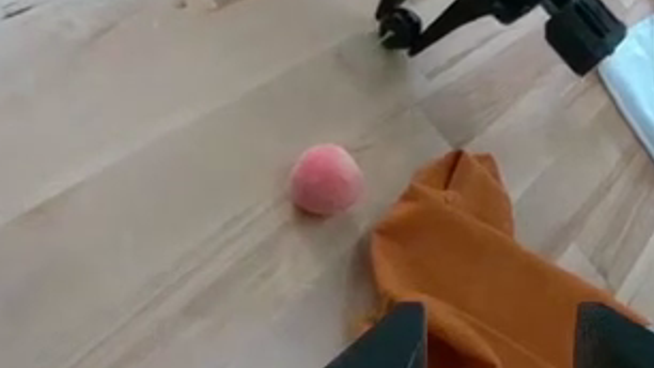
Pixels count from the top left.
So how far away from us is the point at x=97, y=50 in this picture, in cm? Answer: It's roughly 33.0 centimetres from the lens.
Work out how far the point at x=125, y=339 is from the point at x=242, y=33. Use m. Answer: Roughly 0.169 metres.
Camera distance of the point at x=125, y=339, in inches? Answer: The camera is 11.0 inches from the point at x=125, y=339.
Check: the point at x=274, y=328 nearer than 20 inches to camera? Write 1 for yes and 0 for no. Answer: 1
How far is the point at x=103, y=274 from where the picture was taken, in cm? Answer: Estimated at 28.6 centimetres.
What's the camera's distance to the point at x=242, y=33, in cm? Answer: Depth: 37.2 centimetres.
